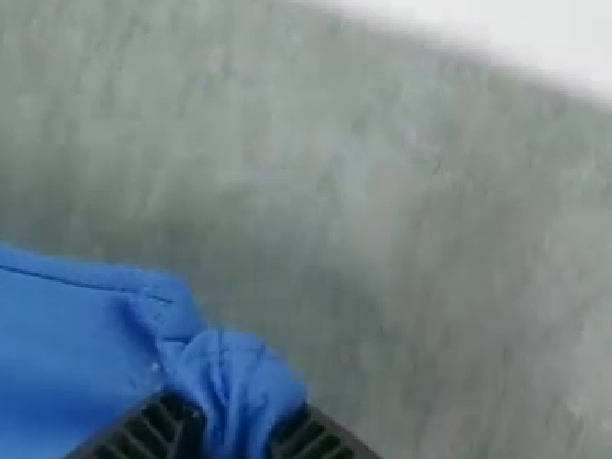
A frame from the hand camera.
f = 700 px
I'd like the distance from the camera to the spot at pixel (306,110). [millimetres] 265
Depth reading at the spot at pixel (255,36) (millimetres)? 270
Estimate the real-world distance between the spot at pixel (532,379) and the spot at pixel (306,110). [millimetres] 128
How far off is the spot at pixel (194,284) from whoever took this picture (millimetres)? 233
